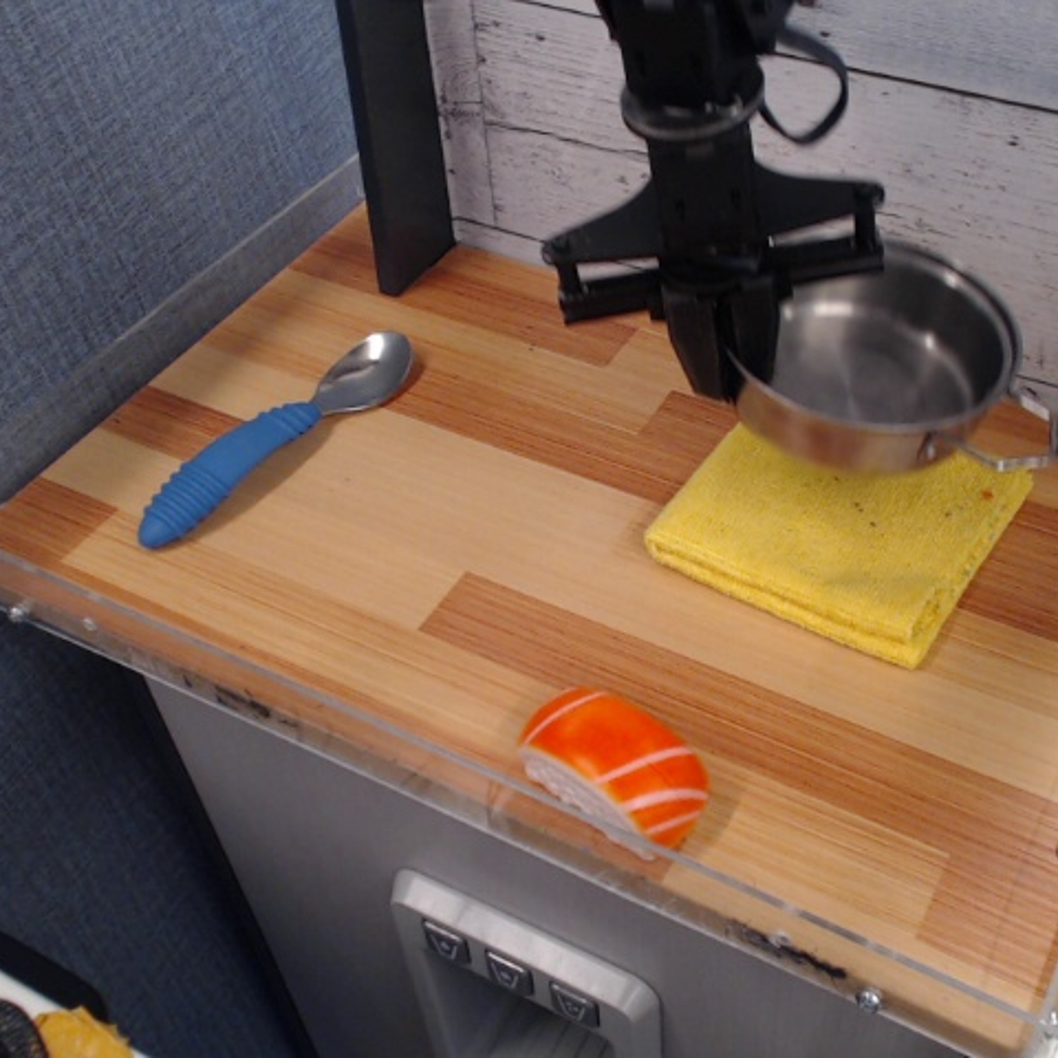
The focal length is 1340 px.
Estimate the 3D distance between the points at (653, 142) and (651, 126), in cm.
0.5
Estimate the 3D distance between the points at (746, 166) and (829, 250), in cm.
4.9
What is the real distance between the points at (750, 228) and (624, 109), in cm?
5.2
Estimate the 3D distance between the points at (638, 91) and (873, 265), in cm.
9.7
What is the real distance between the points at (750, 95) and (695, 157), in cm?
2.3
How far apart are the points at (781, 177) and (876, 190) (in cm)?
3.0
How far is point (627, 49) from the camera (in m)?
0.35
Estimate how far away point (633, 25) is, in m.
0.35
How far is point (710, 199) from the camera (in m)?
0.39
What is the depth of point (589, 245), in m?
0.41
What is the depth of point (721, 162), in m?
0.38
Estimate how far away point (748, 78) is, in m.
0.37
